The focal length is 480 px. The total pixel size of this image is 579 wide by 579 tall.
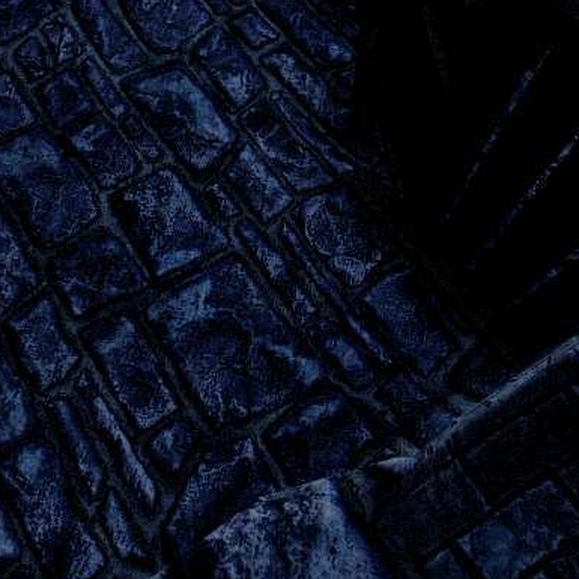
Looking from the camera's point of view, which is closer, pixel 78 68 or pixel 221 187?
pixel 221 187

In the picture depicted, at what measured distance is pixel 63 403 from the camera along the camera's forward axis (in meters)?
3.15

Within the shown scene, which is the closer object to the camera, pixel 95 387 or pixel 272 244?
pixel 95 387

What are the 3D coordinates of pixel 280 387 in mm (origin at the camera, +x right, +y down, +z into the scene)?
(-64, 640, 3136)

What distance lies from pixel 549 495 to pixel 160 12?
471 centimetres

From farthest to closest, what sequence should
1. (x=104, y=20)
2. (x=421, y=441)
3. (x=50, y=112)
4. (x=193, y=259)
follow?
(x=104, y=20) → (x=50, y=112) → (x=193, y=259) → (x=421, y=441)

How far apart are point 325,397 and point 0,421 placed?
216 centimetres

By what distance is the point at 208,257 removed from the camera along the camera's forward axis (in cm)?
348

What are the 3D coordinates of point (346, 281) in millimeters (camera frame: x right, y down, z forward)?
(393, -50, 3377)

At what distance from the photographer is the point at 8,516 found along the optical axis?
2913 millimetres

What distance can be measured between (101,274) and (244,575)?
2.62 meters

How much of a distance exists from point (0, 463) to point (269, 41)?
3859mm

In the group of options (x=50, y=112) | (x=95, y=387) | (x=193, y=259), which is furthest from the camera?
(x=50, y=112)

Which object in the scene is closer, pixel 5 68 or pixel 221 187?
pixel 221 187

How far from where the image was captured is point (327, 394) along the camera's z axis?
3110 millimetres

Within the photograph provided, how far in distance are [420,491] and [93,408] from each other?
7.94 feet

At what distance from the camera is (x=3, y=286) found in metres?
3.46

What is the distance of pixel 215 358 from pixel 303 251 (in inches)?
38.5

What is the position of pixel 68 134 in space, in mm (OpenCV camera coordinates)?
(-1833, -1279, 3926)

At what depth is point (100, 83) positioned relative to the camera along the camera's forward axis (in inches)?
161

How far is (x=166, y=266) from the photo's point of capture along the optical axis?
3471 mm

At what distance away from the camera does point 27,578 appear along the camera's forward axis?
2789mm

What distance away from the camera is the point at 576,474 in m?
1.31
